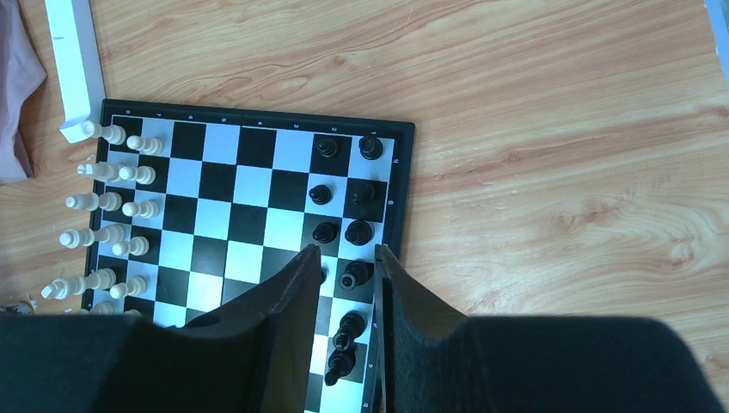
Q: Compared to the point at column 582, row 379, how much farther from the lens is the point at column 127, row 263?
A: ~29.7 cm
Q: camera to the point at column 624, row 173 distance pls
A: ~26.6 cm
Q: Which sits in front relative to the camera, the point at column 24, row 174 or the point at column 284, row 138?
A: The point at column 284, row 138
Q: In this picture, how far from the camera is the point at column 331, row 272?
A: ~29.0 cm
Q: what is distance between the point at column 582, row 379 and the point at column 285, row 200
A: ~28.0 cm
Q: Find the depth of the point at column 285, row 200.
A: ~29.8 cm
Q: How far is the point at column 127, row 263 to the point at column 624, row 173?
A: ~41.1 cm
